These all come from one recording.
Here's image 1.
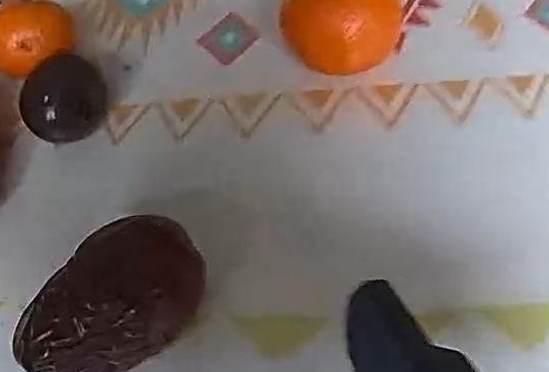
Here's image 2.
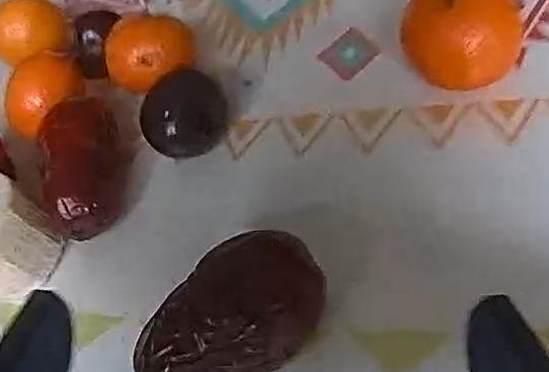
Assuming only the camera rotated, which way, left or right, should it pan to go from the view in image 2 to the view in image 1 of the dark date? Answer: right
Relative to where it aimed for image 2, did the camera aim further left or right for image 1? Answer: right
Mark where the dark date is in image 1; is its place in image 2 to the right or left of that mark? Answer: right
